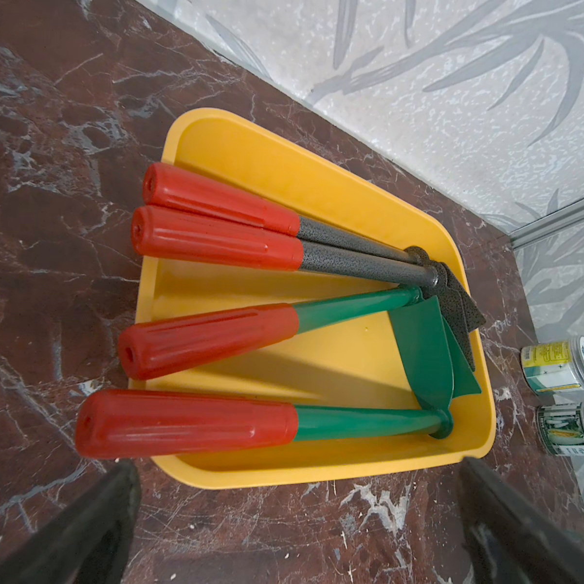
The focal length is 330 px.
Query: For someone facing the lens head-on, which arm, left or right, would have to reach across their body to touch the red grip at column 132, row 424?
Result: left
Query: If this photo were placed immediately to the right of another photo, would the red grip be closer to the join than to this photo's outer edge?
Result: yes
